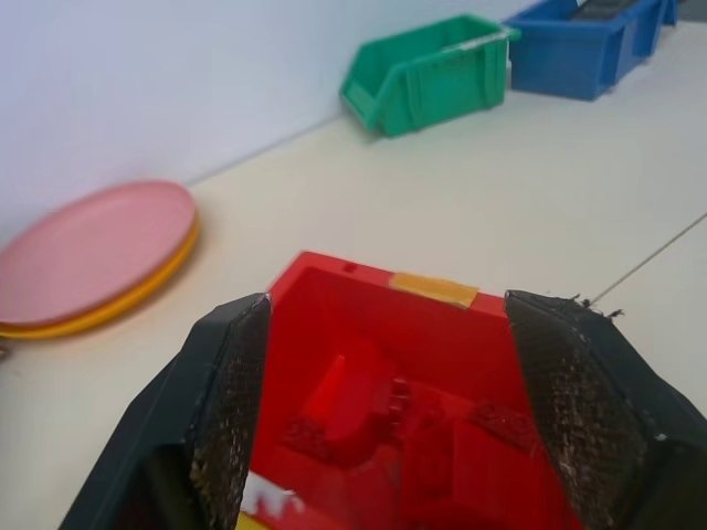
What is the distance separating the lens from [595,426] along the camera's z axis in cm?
6.7

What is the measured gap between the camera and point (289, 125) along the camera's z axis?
0.566 metres

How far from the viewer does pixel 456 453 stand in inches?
6.90

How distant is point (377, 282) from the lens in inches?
8.25

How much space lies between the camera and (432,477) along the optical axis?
0.569 ft

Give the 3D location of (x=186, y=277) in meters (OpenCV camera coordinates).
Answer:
(-0.145, 0.010, 0.379)

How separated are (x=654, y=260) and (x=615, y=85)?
0.312 metres

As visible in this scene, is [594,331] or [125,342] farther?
[125,342]

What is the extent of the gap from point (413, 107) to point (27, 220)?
0.441 metres

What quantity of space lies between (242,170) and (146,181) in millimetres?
107

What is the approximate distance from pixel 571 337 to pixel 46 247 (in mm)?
486

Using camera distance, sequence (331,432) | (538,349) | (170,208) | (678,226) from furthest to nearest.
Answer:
(170,208) > (678,226) > (331,432) > (538,349)

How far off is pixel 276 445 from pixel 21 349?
266mm

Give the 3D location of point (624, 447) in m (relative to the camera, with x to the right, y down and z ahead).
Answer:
(0.038, 0.026, 0.061)

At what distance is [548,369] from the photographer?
0.081m

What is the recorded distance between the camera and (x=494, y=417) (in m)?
0.203

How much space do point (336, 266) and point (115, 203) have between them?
1.160 feet

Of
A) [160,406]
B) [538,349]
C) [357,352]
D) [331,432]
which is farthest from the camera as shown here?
[357,352]

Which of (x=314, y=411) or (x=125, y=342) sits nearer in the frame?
(x=314, y=411)

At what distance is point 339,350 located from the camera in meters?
0.253

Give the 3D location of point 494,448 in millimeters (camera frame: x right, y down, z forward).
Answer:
(59, 77, 182)

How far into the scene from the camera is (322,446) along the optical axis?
21.4 cm
